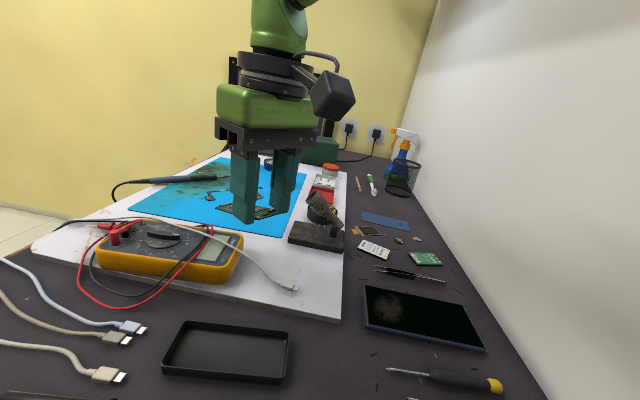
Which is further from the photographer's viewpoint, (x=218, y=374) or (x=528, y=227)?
(x=528, y=227)

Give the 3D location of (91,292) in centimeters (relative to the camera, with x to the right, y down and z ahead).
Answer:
(-25.5, 10.3, 28.5)

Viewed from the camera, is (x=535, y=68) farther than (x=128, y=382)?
Yes

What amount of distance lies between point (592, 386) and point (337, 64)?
36.1 cm

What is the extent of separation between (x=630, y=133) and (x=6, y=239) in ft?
7.359

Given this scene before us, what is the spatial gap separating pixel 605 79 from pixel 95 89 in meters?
1.746

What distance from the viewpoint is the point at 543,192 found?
329 mm

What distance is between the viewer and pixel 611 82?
0.272m

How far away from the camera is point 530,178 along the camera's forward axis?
0.355 metres

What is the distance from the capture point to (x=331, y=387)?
23.9 cm

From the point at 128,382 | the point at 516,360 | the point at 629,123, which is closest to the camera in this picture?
the point at 128,382

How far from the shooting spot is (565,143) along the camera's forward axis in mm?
312

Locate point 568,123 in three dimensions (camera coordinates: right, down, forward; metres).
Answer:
(0.306, -0.094, 0.313)

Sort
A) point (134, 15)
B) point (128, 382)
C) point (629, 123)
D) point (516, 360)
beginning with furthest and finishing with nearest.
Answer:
1. point (134, 15)
2. point (516, 360)
3. point (629, 123)
4. point (128, 382)

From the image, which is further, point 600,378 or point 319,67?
point 319,67

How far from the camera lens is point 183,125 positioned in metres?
1.264

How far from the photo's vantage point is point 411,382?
0.257 meters

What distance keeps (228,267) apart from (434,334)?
0.261 metres

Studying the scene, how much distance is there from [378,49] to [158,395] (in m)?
1.218

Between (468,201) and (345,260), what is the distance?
10.85 inches

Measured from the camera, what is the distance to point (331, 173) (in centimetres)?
76.9

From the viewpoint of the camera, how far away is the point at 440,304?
35.4 cm

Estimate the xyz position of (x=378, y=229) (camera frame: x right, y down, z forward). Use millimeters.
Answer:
(125, 63, 542)
